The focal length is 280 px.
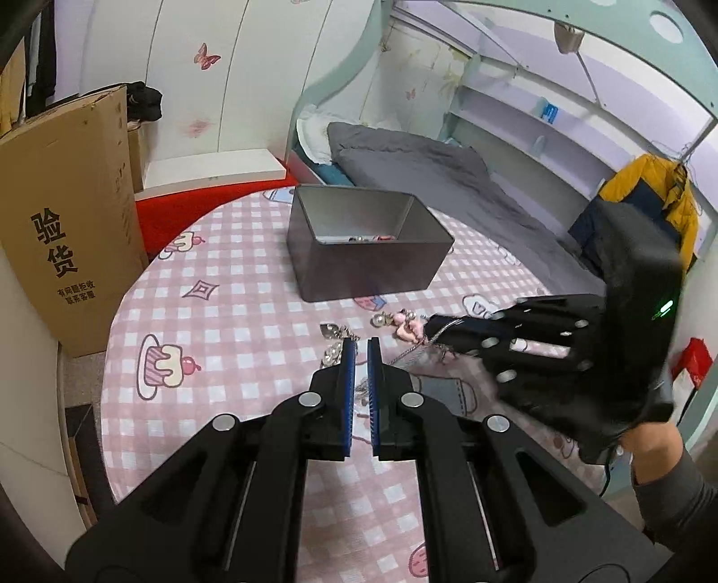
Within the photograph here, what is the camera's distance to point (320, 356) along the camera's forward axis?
0.21 metres

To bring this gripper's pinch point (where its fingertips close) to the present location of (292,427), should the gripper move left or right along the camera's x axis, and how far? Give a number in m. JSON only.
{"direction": "left", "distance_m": 0.019}

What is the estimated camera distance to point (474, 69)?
146.3 centimetres

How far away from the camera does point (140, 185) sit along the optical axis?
76.3cm

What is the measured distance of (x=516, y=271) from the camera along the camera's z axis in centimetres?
39.9

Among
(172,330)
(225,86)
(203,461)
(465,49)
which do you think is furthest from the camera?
(465,49)

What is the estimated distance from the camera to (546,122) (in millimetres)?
1137

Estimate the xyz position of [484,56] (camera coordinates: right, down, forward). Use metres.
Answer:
(0.879, -1.564, 1.353)

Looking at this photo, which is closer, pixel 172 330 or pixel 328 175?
pixel 172 330

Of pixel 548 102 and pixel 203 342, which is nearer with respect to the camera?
pixel 203 342

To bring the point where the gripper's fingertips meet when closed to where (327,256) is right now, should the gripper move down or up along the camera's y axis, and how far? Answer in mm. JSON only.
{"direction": "up", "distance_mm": 50}

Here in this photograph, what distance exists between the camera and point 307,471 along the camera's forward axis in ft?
0.46

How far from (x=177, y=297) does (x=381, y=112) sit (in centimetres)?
165.9

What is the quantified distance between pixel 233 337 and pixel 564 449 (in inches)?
12.71

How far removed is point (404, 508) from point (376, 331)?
15.0 centimetres

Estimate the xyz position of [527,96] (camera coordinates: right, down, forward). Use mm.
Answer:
(1048, -1136, 1241)

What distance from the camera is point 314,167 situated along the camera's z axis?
1.18 m

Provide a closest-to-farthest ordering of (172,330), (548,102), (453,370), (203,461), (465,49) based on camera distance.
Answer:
1. (203,461)
2. (172,330)
3. (453,370)
4. (548,102)
5. (465,49)

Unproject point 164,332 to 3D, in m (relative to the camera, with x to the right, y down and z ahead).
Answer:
(-0.153, 0.044, 0.174)

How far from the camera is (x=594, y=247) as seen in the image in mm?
1003

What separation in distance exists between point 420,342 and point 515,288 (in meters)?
0.21

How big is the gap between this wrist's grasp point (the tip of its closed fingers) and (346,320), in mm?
110

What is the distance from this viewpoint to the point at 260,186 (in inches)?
42.32

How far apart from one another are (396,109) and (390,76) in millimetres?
231

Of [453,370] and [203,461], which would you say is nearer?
[203,461]

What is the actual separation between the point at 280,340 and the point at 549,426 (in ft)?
0.62

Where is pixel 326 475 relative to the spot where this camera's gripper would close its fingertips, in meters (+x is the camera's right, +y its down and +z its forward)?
(-0.022, 0.090, 0.010)
